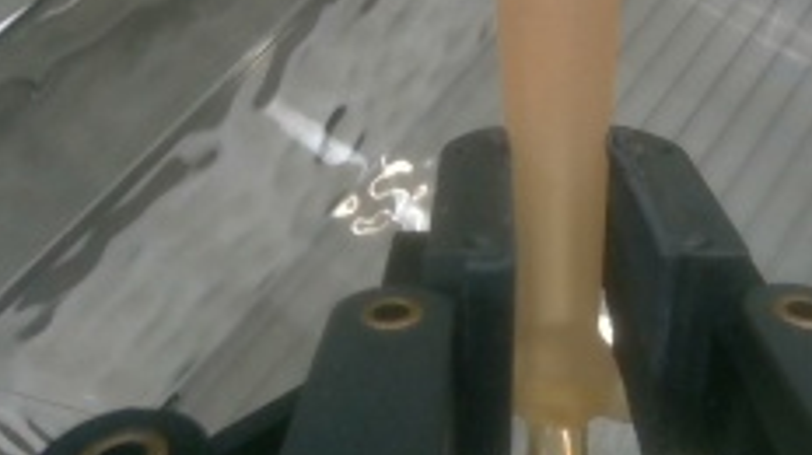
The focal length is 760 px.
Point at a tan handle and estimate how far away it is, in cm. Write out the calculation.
Position in the image: (558, 169)
Endpoints: (509, 129), (607, 129)
Size in pixels = 607 - 509 = 98 px
Physical size: about 1.2 cm
Distance from the camera = focal length * physical size / size in pixels = 760 * 1.2 / 98 = 9.3 cm
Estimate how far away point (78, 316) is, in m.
0.159
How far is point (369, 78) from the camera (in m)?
0.206
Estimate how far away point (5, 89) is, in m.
0.181
